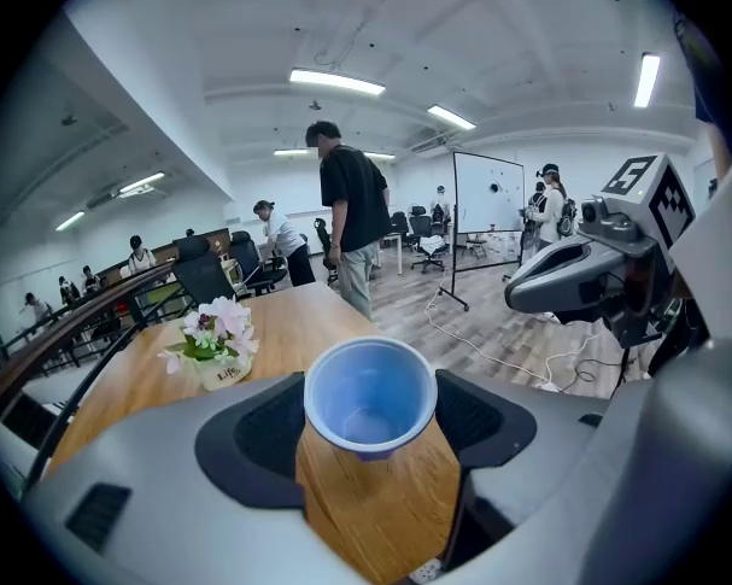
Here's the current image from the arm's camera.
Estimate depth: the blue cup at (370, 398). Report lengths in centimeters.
Roughly 10.5 centimeters from the viewpoint.
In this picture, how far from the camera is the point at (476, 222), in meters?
Somewhere near 1.861 meters.
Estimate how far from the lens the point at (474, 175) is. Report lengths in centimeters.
Somewhere near 165.9 centimeters.
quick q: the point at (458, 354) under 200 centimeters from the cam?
yes
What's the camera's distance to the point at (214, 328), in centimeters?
The depth is 27.8 centimeters.
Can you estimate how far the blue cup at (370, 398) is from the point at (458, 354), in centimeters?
I get 153.6 centimeters.
